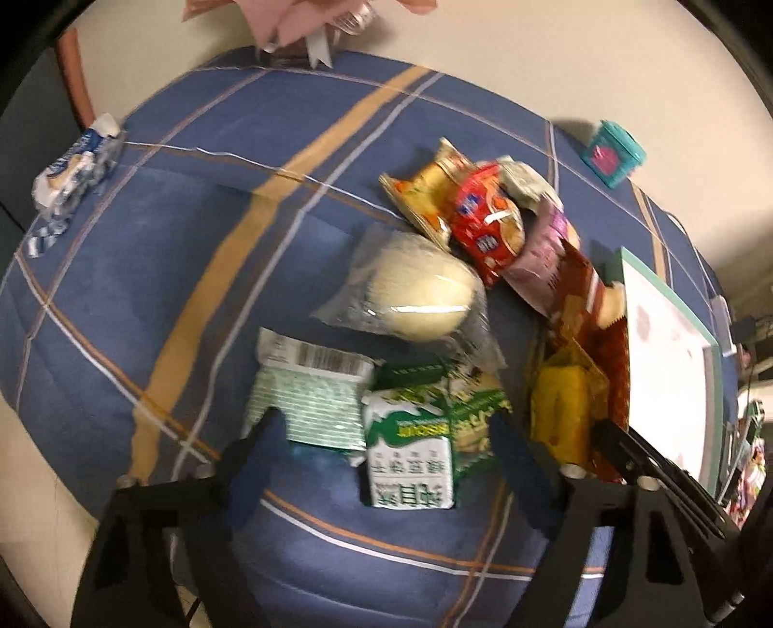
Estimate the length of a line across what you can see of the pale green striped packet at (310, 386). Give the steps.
Actual size: about 5.0 cm
Edge pixels: (302, 443), (316, 344)
Size in pixels = sqrt((316 - 302)^2 + (443 - 344)^2) = 100 px
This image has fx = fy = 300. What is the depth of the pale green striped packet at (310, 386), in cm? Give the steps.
Depth = focal length * actual size / size in pixels = 300 * 5.0 / 100 = 15.0 cm
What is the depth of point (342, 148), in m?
0.237
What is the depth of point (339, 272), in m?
0.192
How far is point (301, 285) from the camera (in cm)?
18.4
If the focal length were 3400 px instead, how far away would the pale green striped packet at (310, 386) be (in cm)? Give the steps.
Depth = focal length * actual size / size in pixels = 3400 * 5.0 / 100 = 170.0 cm
